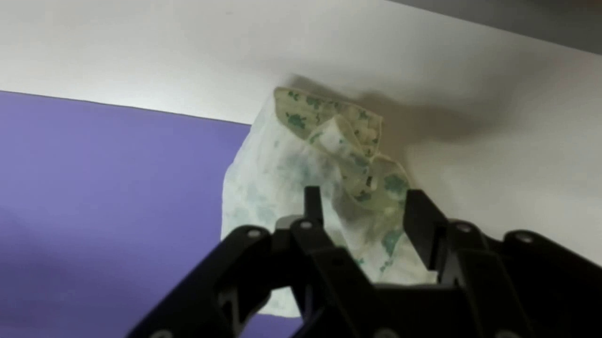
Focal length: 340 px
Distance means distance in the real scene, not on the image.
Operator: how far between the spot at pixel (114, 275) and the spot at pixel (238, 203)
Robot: 11.9 centimetres
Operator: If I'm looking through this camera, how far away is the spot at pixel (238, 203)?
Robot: 21.4 centimetres
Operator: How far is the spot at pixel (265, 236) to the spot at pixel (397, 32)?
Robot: 16.2 centimetres
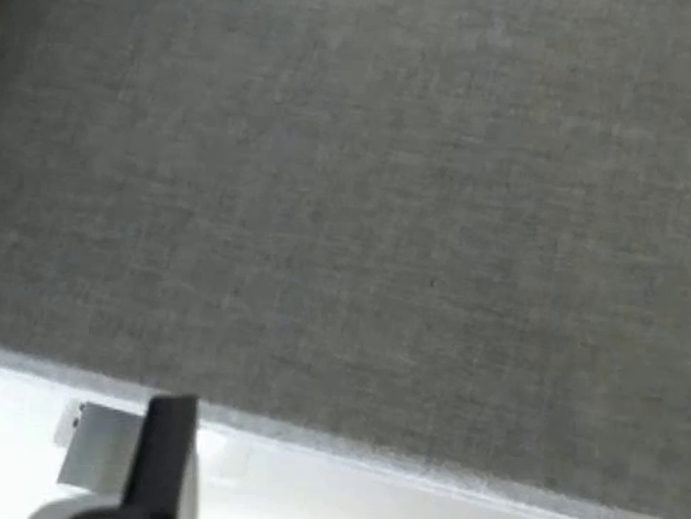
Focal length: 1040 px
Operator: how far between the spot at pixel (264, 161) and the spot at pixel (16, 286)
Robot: 13.8 centimetres
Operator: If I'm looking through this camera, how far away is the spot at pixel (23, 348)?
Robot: 49.2 centimetres
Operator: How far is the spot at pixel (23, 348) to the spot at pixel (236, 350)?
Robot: 10.5 centimetres
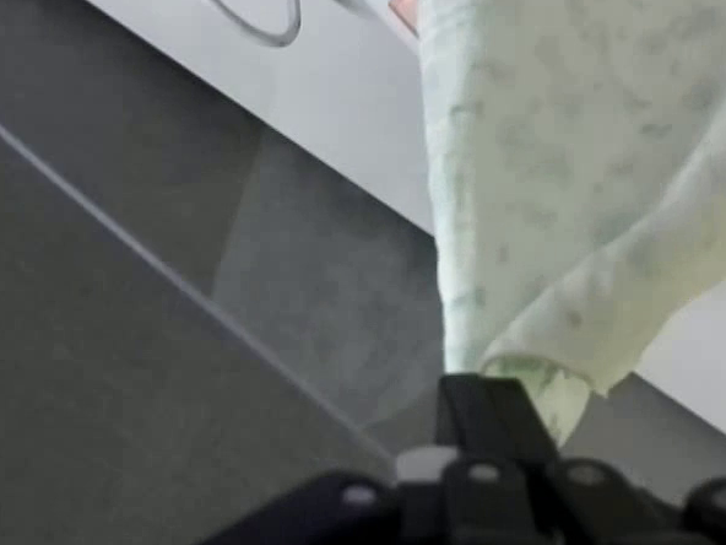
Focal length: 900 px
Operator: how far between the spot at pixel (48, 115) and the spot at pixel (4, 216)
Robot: 9.6 centimetres
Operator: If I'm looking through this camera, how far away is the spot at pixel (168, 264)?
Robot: 66.1 centimetres
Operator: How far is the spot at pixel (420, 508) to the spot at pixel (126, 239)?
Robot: 56.3 centimetres
